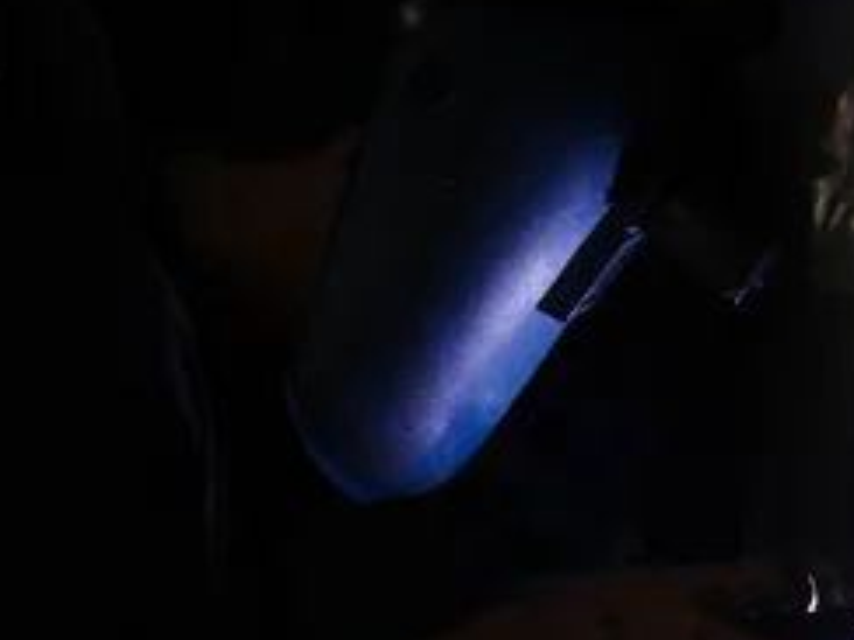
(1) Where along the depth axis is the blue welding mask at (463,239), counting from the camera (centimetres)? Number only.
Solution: 149.1
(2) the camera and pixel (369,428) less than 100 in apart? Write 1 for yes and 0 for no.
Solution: 1
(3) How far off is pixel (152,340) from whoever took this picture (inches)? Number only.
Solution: 54.8
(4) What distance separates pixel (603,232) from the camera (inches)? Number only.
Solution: 60.3
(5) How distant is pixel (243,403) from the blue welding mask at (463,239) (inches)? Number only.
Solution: 6.9
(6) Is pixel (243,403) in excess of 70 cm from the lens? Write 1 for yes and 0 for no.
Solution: 1
